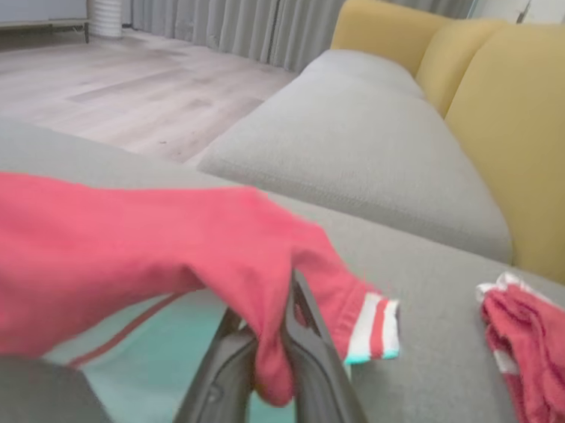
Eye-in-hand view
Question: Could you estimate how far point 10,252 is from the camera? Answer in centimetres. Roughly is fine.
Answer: Point 10,252 sits about 21 cm away.

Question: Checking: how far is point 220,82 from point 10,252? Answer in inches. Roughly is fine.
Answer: The distance is about 100 in.

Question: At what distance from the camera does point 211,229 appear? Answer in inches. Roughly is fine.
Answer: 11 in.

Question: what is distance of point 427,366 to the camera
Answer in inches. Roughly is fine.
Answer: Roughly 10 in from the viewpoint.

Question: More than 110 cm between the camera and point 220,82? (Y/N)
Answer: Y

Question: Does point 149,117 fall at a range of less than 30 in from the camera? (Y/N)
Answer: N

